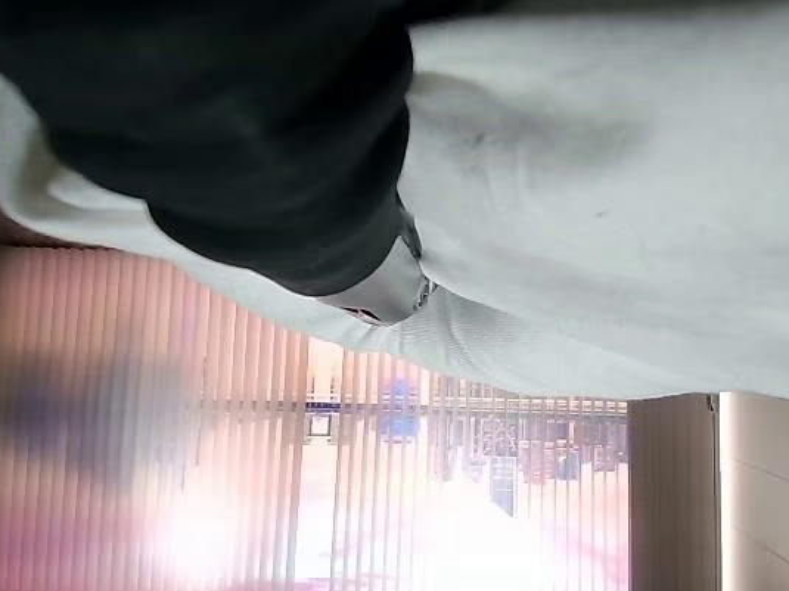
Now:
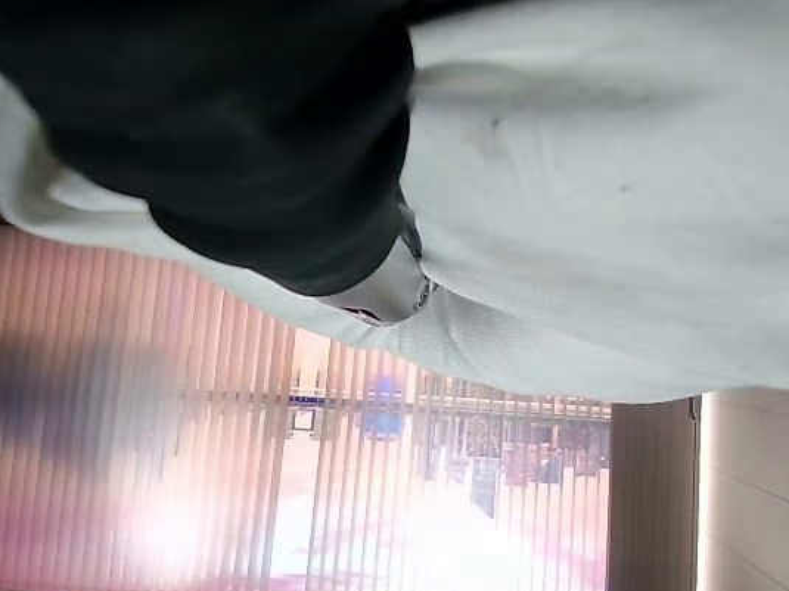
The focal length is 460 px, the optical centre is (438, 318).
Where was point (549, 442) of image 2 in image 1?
[565, 439]
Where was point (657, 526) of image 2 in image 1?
[678, 519]
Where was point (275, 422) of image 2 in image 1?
[292, 428]
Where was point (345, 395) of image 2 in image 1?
[360, 400]
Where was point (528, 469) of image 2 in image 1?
[546, 466]
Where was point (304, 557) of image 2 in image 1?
[327, 561]
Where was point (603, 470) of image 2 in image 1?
[622, 465]
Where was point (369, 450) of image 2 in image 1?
[386, 452]
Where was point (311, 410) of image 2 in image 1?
[327, 415]
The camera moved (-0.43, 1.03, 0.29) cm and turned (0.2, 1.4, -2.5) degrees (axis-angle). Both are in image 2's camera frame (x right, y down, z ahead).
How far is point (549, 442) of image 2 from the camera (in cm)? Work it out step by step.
In image 1: (565, 439)
Lens distortion: small
Corrected for the turn = (565, 439) rotated by (-0.2, -1.4, 2.5) degrees = (548, 445)
Shift in y = 445 - 442 = 3 px, too small to triangulate
Depth: about 177.0 cm
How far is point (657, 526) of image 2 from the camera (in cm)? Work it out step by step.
In image 1: (678, 519)
Lens distortion: small
Corrected for the turn = (678, 519) rotated by (-0.2, -1.4, 2.5) degrees = (655, 528)
Shift in x = 655 - 657 = -2 px, too small to triangulate
Depth: about 163.0 cm
